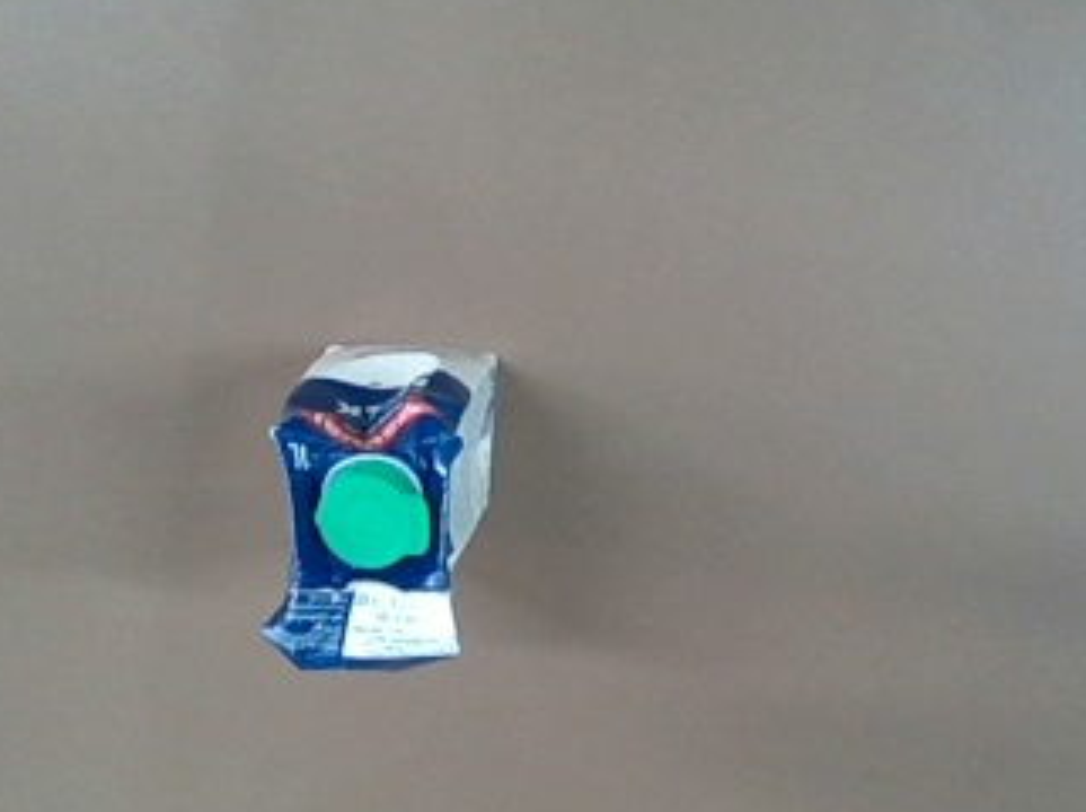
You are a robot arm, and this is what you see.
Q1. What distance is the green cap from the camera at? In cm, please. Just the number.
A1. 39.2

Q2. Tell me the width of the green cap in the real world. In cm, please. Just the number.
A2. 3.4

